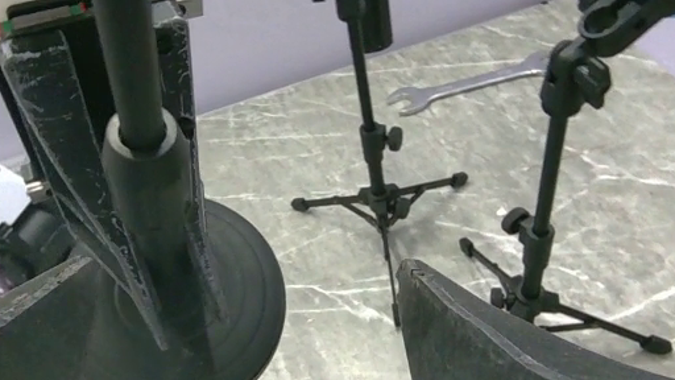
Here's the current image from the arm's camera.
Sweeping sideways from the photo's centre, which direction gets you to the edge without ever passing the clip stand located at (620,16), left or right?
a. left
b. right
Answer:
a.
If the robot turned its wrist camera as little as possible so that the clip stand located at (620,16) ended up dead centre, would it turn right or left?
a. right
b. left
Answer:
a.
